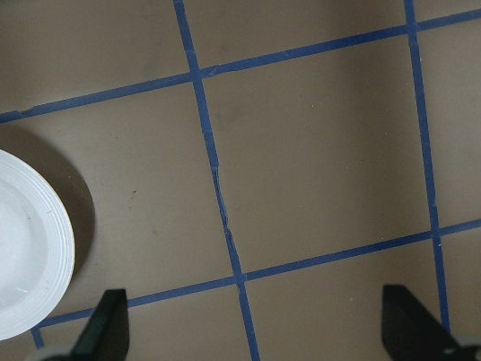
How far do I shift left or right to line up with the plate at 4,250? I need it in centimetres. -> Left by 25.1 cm.
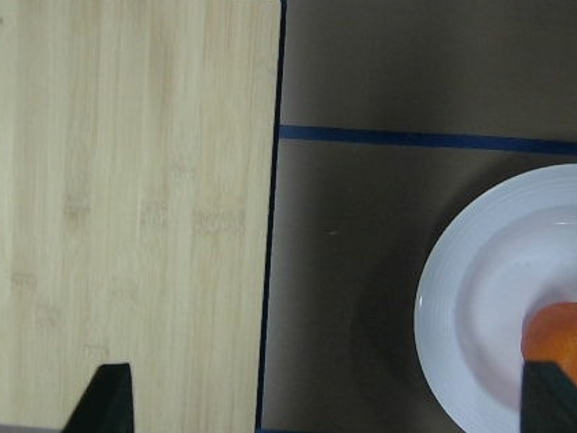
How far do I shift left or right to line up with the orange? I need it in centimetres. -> Right by 18.6 cm.
